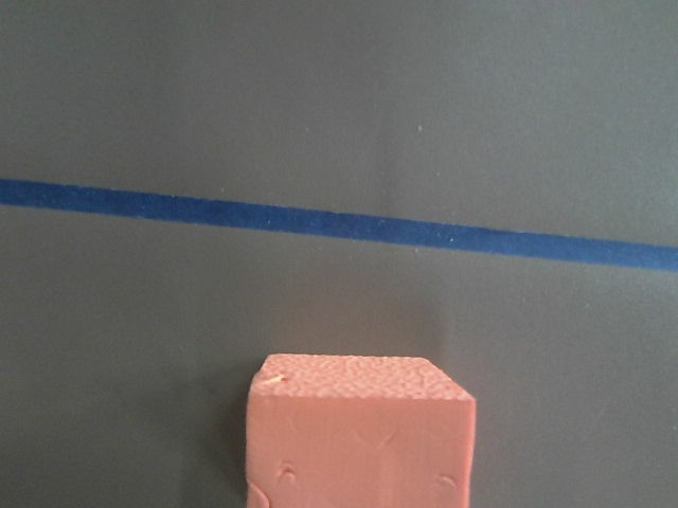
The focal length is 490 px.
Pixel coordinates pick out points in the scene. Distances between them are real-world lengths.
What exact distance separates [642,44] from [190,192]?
188 mm

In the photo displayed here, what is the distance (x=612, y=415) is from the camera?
19.1cm

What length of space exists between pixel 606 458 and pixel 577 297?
2.49 inches

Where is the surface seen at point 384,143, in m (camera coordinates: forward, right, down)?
(0.189, 0.017, -0.044)

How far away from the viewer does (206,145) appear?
18.6cm

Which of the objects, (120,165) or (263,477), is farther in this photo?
(120,165)

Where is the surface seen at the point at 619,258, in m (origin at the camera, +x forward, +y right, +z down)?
(0.193, 0.110, 0.001)

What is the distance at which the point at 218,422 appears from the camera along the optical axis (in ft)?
0.599

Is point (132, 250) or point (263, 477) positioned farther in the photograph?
point (132, 250)

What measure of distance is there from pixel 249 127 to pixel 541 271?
12.6 centimetres

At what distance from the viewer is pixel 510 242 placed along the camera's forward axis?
0.191 metres

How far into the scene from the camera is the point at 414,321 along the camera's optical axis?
188mm

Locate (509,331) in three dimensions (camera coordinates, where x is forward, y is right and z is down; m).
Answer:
(0.190, 0.066, 0.029)

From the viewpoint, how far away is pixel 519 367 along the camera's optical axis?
189 mm

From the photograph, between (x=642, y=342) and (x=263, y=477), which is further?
(x=642, y=342)

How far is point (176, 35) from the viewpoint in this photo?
0.187 m

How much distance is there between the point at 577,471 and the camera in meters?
0.189

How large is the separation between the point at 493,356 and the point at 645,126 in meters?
0.110

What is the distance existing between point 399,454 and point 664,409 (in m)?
0.130

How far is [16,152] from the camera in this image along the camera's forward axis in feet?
0.600

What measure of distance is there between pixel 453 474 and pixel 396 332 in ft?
0.218
